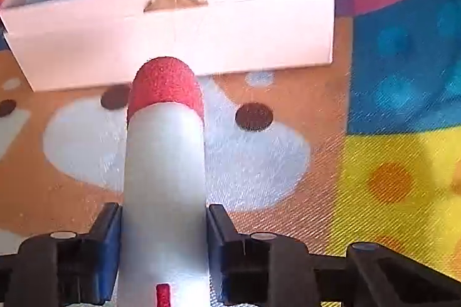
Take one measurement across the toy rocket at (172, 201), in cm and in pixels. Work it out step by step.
Actual size ≈ 2.4 cm
Opposite edges: (123, 201), (206, 201)
Size in the image = 206 − 123 = 83 px
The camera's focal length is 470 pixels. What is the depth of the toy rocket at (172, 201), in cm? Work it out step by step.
Depth = focal length × actual size / size in the image = 470 × 2.4 / 83 = 13.6 cm
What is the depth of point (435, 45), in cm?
23.8
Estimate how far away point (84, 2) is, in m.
0.262
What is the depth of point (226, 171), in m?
0.244
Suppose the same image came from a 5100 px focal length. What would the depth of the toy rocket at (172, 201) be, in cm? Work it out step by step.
Depth = focal length × actual size / size in the image = 5100 × 2.4 / 83 = 147.5 cm
